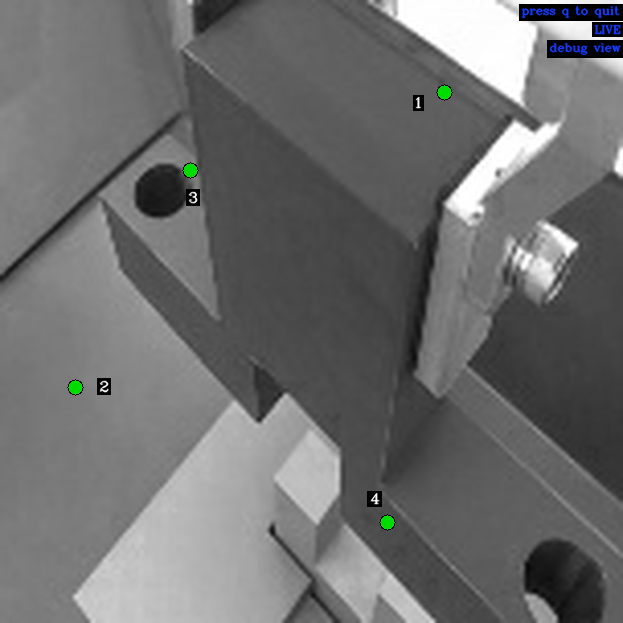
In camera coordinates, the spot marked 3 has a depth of 8.6 in.
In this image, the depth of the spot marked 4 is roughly 6.7 in.
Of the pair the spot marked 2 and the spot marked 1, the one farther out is the spot marked 2.
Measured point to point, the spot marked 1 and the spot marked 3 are 4.6 in apart.
